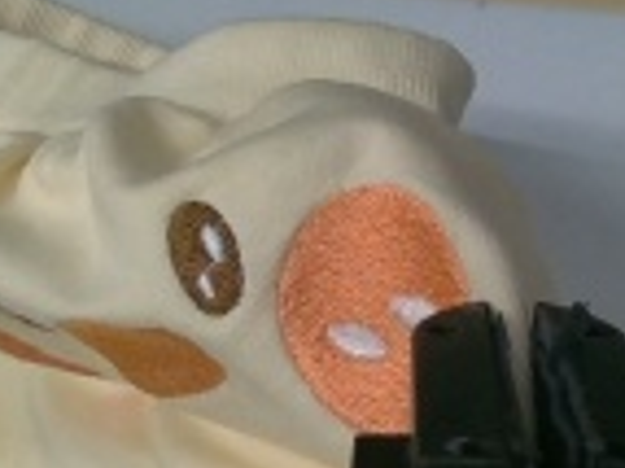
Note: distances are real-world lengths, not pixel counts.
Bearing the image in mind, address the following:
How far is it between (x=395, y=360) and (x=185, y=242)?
41 millimetres

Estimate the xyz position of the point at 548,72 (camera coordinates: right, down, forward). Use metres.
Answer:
(0.068, -0.046, 0.270)

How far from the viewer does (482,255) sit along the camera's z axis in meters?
0.105

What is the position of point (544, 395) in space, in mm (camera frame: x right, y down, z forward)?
(22, 15, 86)

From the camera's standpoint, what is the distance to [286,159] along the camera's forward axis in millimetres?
128

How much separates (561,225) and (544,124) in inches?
1.36

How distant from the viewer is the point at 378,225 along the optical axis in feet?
0.378

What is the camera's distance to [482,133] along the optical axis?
0.886 ft

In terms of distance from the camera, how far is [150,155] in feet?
0.533

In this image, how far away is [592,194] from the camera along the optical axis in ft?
0.789

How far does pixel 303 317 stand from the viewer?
124 mm

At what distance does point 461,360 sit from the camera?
8.7cm

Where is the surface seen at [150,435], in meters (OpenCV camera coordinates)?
(-0.032, 0.041, 0.194)

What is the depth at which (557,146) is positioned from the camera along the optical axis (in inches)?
10.01
